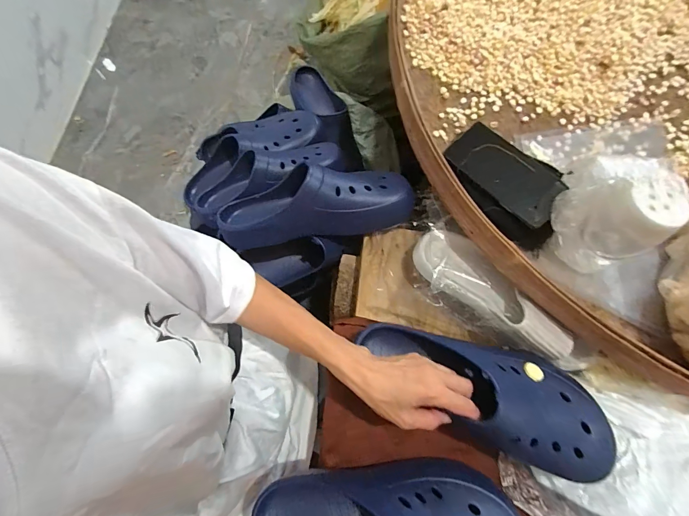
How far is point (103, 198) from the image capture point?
9.26 inches

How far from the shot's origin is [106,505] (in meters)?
0.193

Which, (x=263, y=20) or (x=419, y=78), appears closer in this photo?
(x=419, y=78)

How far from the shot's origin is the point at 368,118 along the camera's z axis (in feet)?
3.315

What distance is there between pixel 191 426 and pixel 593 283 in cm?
50.5

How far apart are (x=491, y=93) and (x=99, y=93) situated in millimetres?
1801

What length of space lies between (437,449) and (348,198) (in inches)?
14.07

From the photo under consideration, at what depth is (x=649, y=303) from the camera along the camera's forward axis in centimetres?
46.3

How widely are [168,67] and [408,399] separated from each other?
73.78 inches

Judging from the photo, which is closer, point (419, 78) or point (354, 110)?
point (419, 78)

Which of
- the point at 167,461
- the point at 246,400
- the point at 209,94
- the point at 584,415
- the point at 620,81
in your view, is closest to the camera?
the point at 167,461

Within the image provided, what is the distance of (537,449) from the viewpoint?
36.5 cm

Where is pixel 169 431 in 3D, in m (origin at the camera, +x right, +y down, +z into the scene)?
(-0.120, 0.119, 0.232)

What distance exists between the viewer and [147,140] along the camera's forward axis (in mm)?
1450

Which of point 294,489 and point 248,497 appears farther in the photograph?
point 248,497

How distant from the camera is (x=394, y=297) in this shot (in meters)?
0.500

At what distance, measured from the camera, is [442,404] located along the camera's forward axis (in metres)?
0.344

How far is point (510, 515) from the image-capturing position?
374mm

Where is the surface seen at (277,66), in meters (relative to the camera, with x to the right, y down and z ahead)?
(-0.296, -0.849, 1.509)

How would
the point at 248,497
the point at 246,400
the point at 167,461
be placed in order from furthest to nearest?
the point at 248,497 > the point at 246,400 > the point at 167,461

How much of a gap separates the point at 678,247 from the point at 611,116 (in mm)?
230

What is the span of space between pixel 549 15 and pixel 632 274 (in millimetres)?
466

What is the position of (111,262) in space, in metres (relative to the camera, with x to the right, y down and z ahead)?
(-0.162, 0.003, 0.236)
